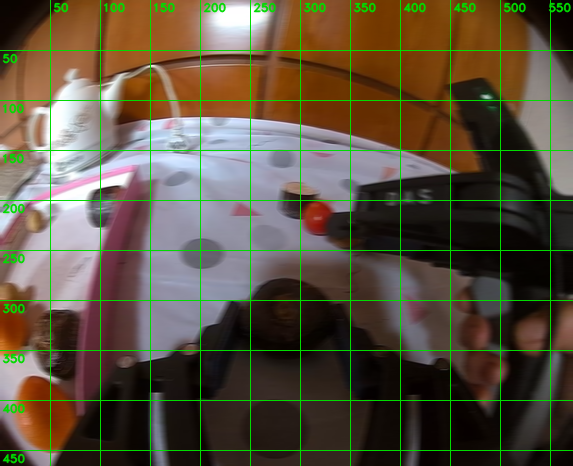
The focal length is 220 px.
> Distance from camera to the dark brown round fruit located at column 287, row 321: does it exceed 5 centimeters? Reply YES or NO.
YES
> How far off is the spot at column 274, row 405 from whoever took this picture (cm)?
8.6
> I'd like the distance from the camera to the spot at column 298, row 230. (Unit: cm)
18.8
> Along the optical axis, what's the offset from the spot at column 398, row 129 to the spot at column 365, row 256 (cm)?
-21.0
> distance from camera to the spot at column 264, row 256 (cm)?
15.7
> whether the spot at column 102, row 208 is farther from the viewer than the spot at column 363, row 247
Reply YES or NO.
NO
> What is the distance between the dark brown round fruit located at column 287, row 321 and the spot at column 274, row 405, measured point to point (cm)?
4.3
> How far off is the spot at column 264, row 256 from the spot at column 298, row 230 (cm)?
4.6
